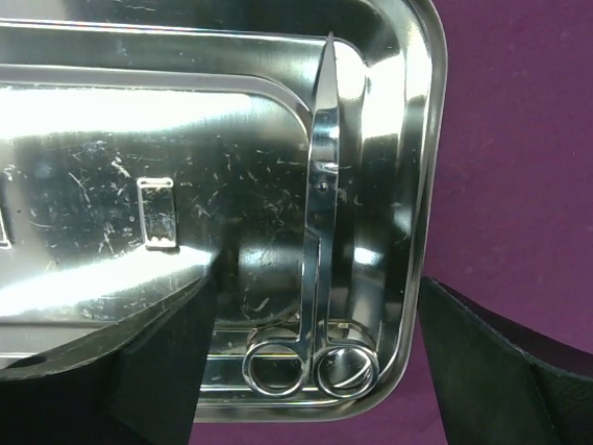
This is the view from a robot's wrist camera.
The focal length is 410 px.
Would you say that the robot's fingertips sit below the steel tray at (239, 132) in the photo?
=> Yes.
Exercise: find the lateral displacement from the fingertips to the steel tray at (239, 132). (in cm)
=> In the left-right direction, the steel tray is displaced from the claw by 2.5 centimeters to the left.
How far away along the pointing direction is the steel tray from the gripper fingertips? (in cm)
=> Counting only the direction the gripper points, the steel tray is ahead of the jaw tips by 2.9 centimeters.
